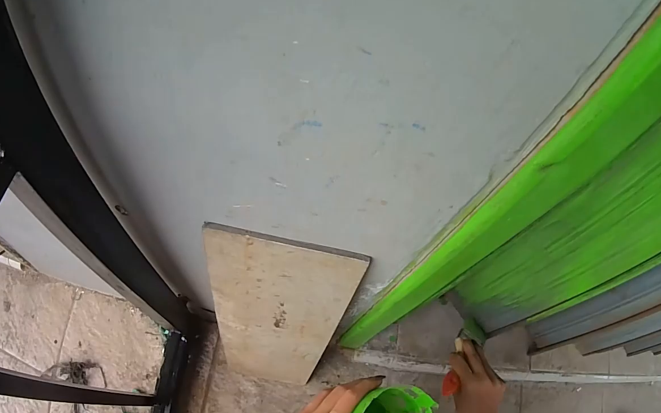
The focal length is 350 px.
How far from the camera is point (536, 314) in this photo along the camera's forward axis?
40.0 centimetres

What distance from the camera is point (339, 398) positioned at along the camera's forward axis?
0.280 meters

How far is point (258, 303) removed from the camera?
12.38 inches

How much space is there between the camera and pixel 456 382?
385mm

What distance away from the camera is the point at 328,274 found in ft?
0.886

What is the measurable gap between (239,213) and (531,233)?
0.327 m

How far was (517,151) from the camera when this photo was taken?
0.470ft

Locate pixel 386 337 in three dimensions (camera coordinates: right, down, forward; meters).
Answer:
(0.092, 0.215, 0.544)

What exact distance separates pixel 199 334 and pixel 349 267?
0.372 meters

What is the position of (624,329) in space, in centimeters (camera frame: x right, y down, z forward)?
(52.9, 19.7, 43.0)

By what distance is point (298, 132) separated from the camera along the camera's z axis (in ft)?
0.523

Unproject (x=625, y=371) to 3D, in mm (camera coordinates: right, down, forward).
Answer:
(740, 379, 561)

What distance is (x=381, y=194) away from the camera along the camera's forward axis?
192 mm

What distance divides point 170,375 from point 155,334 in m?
0.106

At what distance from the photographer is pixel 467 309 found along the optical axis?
0.523 meters
